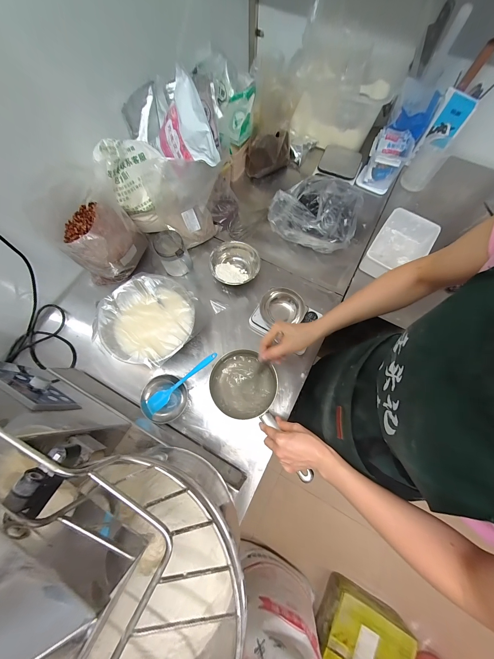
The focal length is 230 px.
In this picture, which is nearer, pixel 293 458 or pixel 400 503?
pixel 400 503

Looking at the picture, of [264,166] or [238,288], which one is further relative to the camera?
[264,166]

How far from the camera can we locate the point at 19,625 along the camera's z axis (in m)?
0.118

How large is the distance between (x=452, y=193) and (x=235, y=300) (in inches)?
37.16

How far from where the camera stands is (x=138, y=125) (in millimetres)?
648

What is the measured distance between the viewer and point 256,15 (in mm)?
806

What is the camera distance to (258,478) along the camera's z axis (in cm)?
53.9

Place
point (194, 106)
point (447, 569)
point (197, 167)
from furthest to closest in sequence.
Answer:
point (197, 167)
point (194, 106)
point (447, 569)

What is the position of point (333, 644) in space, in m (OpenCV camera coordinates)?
(0.349, 1.267, 0.924)

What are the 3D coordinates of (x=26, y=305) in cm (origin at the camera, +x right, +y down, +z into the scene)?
(-61.3, -6.8, 63.8)

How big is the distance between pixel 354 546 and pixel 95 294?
164.7cm

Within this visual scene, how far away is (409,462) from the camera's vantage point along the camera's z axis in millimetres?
269

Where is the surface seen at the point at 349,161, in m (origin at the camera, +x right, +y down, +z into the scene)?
(0.373, -0.611, 0.834)

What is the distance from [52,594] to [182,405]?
0.437m

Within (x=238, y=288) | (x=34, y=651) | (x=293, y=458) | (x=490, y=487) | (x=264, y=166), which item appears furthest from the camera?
(x=264, y=166)

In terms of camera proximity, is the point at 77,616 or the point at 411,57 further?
the point at 411,57

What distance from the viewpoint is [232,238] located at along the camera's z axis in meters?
0.741

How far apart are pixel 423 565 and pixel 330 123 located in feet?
3.656

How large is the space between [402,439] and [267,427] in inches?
10.54

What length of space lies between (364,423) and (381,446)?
5.3cm

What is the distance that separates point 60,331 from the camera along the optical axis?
0.649 meters

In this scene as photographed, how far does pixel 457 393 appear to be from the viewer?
8.83 inches

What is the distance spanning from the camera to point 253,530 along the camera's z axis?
113.2 centimetres
